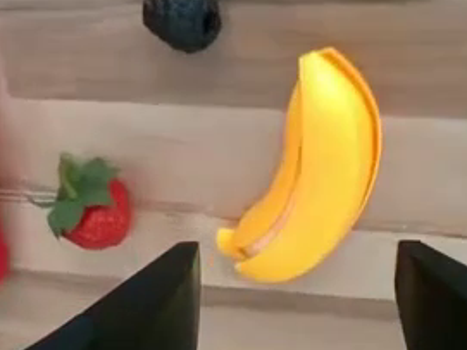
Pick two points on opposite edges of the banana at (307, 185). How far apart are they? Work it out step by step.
Physical size ≈ 8.7 cm
Opposite edges: (262, 282), (360, 73)
Size in pixels = √((360 - 262)² + (282 - 73)²) = 231 px
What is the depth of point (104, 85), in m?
0.221
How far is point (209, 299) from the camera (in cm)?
26.6
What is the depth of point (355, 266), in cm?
24.8
